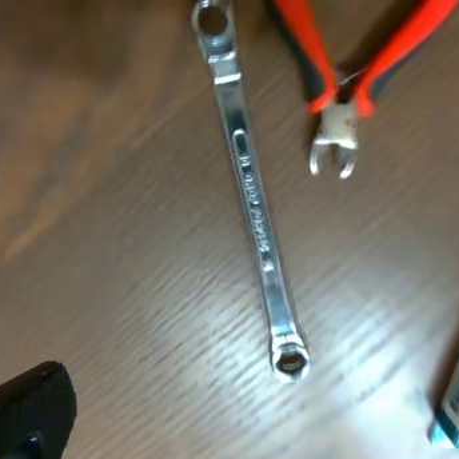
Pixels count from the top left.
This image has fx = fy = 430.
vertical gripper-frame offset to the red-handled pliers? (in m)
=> 0.079 m up
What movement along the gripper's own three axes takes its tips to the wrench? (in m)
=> 0.009 m to the left, 0.022 m up, 0.106 m forward
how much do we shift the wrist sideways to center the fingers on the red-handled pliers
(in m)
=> 0.058 m to the right
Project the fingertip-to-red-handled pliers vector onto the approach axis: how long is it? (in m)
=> 0.107 m
